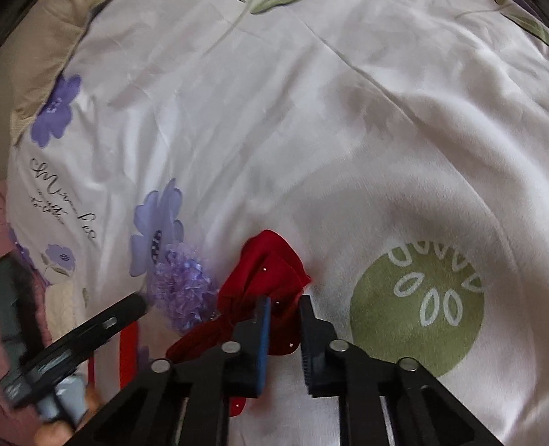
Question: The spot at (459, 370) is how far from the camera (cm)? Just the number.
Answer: 6.0

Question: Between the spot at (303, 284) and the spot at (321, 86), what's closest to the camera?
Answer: spot at (303, 284)

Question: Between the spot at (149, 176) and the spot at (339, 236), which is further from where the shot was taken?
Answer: spot at (149, 176)

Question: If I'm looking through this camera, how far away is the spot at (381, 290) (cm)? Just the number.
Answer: 9.8

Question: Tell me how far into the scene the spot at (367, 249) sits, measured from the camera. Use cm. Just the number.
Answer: 11.0

